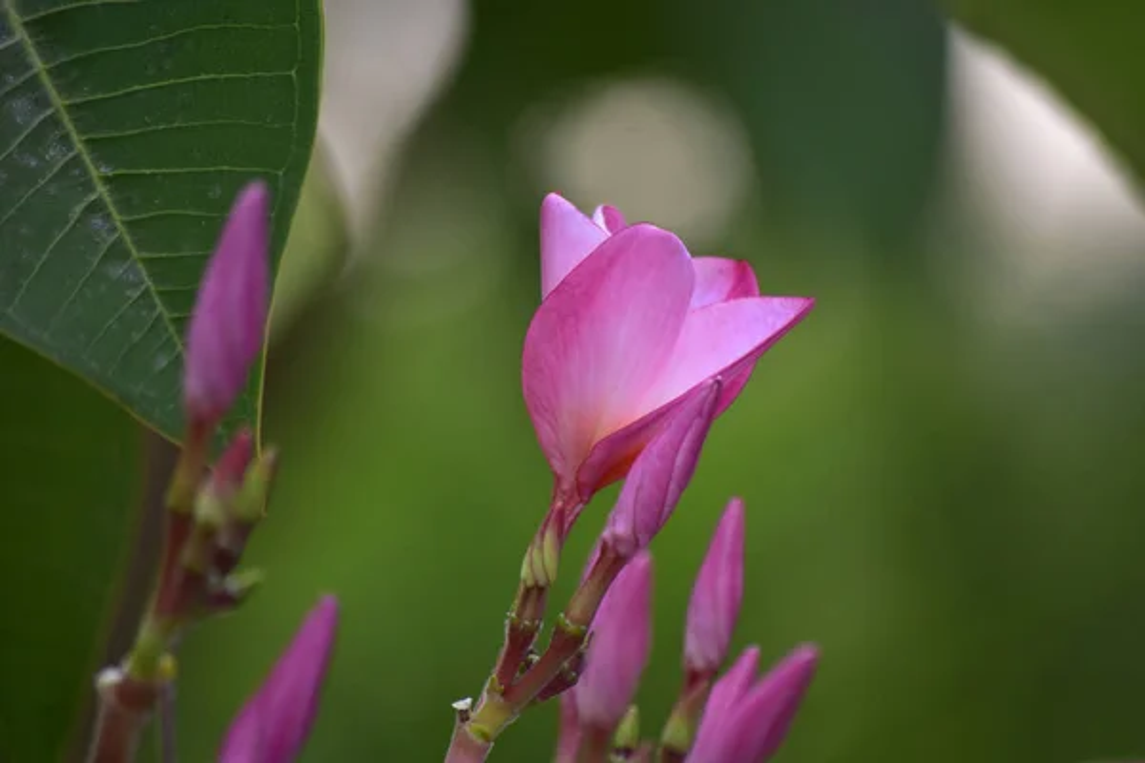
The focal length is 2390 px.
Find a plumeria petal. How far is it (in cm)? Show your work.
Position in the image: (603, 342)
Endpoints: (546, 454), (661, 231)
Span in the image = sqrt((661 - 546)^2 + (454 - 231)^2) = 251 px
Real span: about 4.5 cm
Depth = focal length * real span / span in the image = 2390 * 4.5 / 251 = 42.8 cm
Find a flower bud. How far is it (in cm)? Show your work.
Position in the image: (229, 311)
Endpoints: (203, 424), (258, 184)
Span in the image = sqrt((258 - 203)^2 + (424 - 184)^2) = 246 px
Real span: about 3.8 cm
Depth = focal length * real span / span in the image = 2390 * 3.8 / 246 = 36.9 cm
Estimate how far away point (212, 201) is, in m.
0.429
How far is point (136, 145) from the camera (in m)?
0.432
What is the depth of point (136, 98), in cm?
43.3
